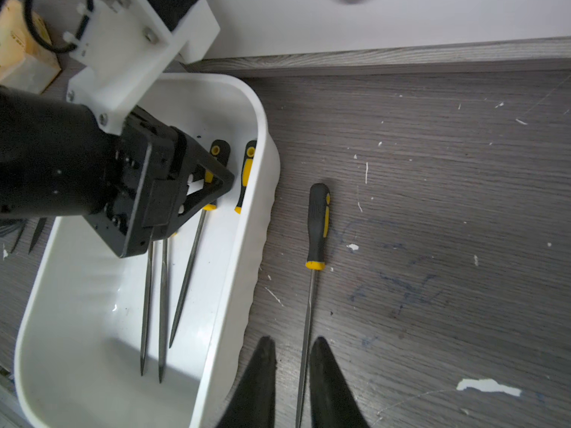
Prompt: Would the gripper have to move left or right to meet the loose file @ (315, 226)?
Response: right

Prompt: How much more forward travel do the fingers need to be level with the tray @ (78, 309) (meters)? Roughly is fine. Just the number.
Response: 0.09

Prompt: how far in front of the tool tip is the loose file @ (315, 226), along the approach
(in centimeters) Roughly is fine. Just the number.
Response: 10

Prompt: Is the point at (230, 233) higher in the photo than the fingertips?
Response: yes

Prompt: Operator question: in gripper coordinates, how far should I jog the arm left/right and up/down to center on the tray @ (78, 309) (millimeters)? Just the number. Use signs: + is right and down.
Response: (-185, 81)

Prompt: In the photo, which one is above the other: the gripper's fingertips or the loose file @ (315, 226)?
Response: the loose file @ (315, 226)

